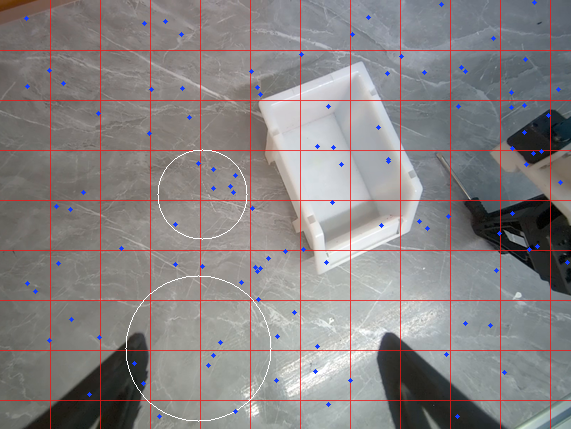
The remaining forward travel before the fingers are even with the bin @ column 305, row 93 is 216 millimetres.
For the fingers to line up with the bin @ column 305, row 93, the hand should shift 40 millimetres to the right.
